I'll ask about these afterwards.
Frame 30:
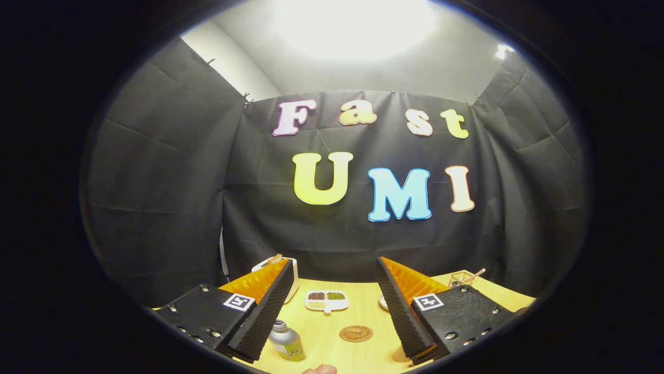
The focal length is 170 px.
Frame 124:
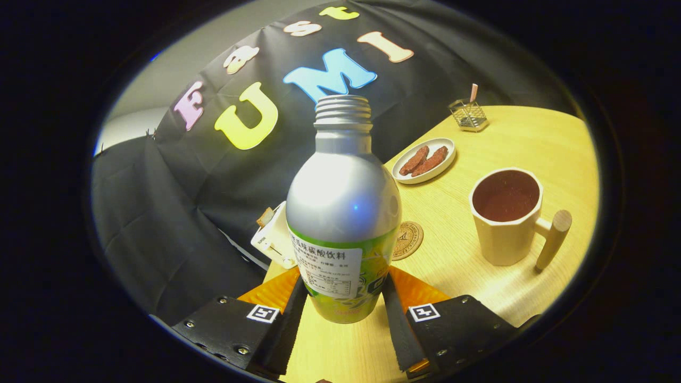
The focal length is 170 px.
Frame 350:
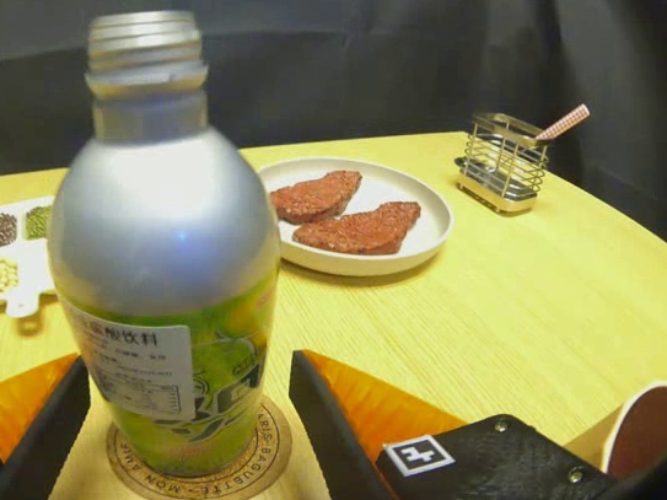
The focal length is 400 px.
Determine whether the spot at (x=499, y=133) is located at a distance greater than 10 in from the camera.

Yes

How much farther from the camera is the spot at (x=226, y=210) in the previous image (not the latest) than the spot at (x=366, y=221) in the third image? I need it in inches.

16.7 in

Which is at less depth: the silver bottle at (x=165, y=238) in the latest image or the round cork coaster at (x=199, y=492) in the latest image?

The silver bottle

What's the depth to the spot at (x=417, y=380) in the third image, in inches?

8.4 in

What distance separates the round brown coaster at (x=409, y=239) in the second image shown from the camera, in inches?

11.4 in

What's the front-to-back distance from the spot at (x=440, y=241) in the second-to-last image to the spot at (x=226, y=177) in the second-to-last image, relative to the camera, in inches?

17.9 in

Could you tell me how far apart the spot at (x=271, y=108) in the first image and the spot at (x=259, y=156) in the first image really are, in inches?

18.0 in

